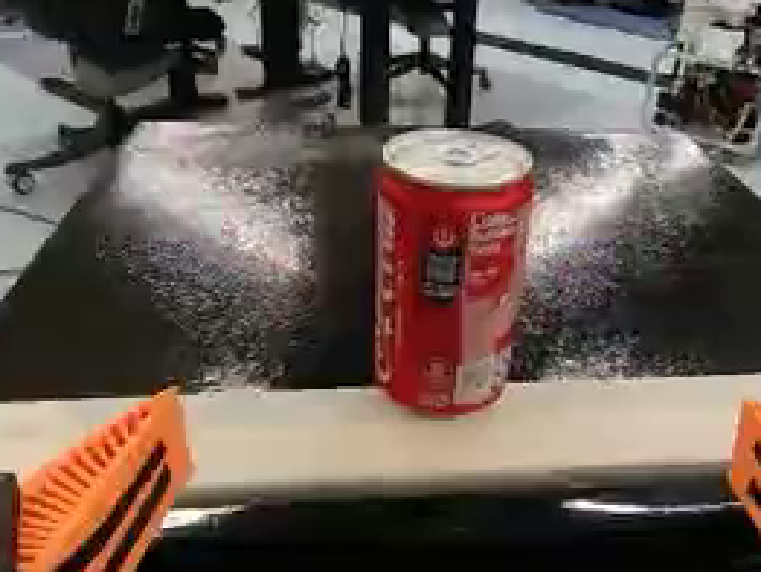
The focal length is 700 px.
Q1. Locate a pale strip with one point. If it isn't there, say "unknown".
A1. (666, 419)

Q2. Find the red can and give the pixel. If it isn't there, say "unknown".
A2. (457, 283)

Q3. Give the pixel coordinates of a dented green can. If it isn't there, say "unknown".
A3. unknown

